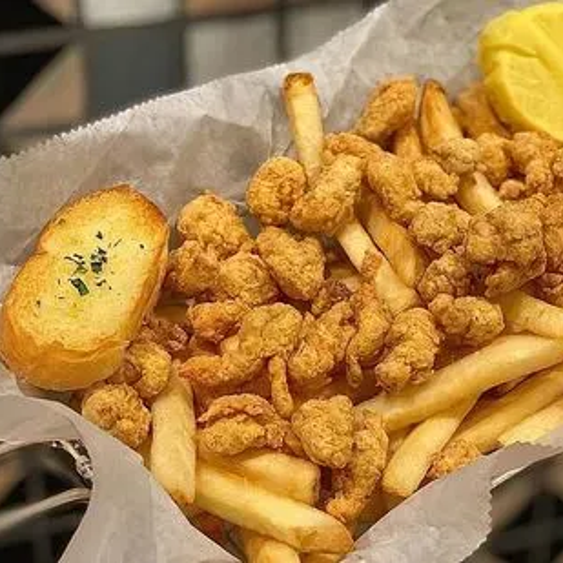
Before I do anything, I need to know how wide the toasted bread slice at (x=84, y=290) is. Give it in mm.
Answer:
Approx. 45 millimeters.
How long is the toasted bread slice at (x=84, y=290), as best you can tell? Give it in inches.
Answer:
Approx. 3 inches.
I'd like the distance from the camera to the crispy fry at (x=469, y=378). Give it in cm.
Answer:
Approx. 73 centimeters.
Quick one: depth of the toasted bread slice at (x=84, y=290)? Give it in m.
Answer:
Approx. 0.73 meters.
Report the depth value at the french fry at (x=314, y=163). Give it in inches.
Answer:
Approx. 32 inches.
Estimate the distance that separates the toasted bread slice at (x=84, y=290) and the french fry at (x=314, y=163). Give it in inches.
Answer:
Approx. 5 inches.
